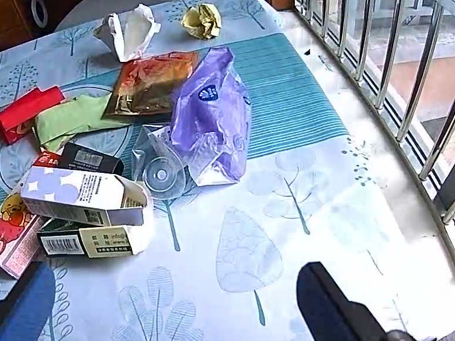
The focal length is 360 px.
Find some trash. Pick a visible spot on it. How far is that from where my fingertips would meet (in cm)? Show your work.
Where the fingertips would meet: at (178, 266), depth ≈ 12.9 cm
Trash: at (202, 20), depth ≈ 49.0 cm
Ahead = object depth − fingertip depth = 49.0 − 12.9 = 36.1 cm
Right of the fingertips ≈ 3.8 cm
Down from the fingertips ≈ -25.3 cm
Distance = √(ahead² + right² + down²) = √(36.1² + 3.8² + (-25.3)²) = 44.2 cm
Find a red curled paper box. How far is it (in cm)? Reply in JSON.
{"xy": [14, 120], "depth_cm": 41.8}
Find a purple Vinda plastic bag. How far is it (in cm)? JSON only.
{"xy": [211, 104], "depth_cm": 33.5}
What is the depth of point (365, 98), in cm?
84.6
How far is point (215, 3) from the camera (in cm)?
61.4
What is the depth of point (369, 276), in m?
0.269
